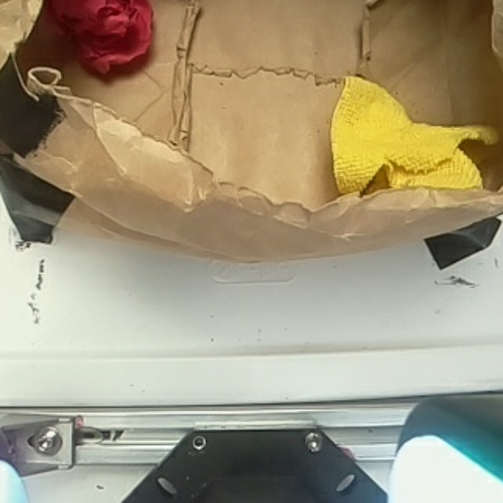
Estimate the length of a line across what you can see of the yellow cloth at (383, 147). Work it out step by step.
Real size ≈ 7.2 cm
Endpoints: (330, 129), (480, 182)
Apparent size = √((480 − 330)² + (182 − 129)²) = 159 px
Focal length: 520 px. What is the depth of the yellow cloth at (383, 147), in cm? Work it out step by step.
Distance from the camera = focal length × real size / apparent size = 520 × 7.2 / 159 = 23.5 cm
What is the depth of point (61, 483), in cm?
28.1
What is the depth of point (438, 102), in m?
0.291
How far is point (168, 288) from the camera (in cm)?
28.6
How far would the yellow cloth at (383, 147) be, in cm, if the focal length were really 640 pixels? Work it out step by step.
Distance from the camera = focal length × real size / apparent size = 640 × 7.2 / 159 = 29.0 cm
